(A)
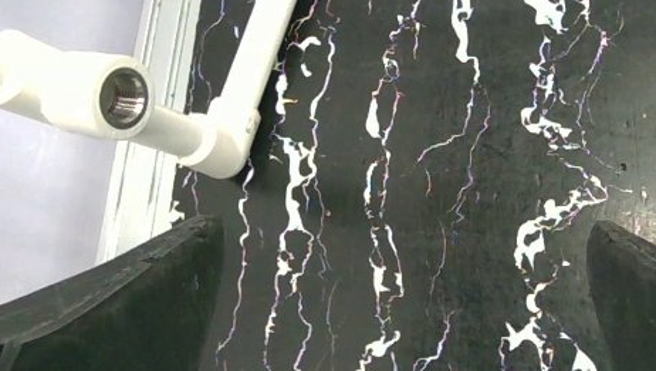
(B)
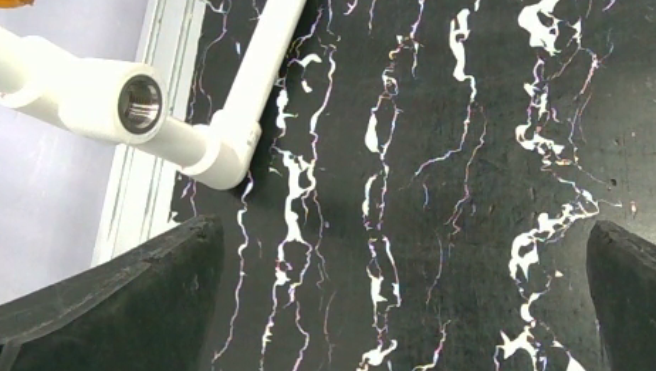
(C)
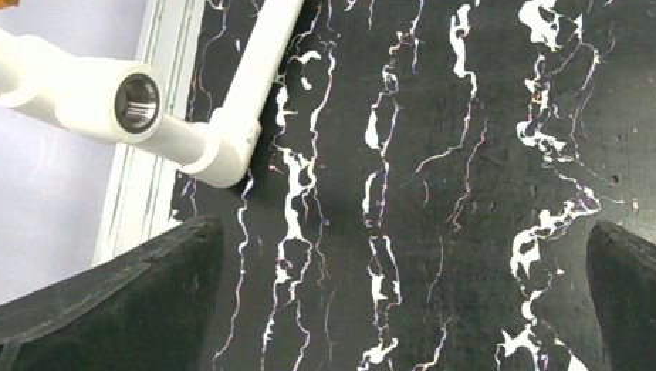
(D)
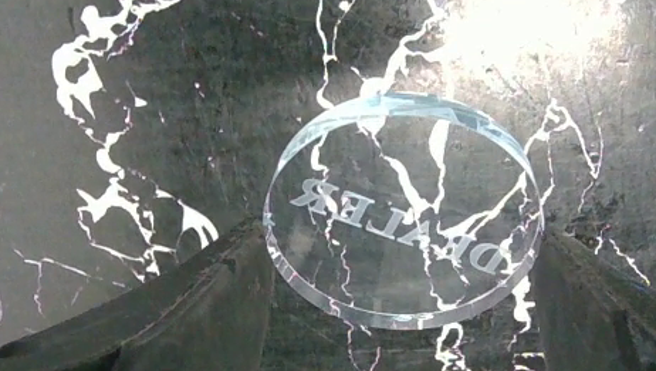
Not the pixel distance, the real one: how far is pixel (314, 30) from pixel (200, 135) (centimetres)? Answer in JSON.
{"answer_cm": 5.9}
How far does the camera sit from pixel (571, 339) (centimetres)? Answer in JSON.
{"answer_cm": 10.6}
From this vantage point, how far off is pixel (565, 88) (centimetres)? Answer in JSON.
{"answer_cm": 22.6}
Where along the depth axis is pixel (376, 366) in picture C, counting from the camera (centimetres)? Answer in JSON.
{"answer_cm": 36.5}
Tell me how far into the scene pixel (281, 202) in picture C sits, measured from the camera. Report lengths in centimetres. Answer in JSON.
{"answer_cm": 41.8}
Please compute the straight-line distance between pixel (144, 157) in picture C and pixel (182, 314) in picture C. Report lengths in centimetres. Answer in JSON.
{"answer_cm": 38.4}
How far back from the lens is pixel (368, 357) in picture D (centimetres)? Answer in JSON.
{"answer_cm": 29.2}
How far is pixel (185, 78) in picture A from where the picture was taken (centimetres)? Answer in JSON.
{"answer_cm": 47.0}
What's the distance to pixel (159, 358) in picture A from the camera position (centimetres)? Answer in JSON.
{"answer_cm": 12.1}
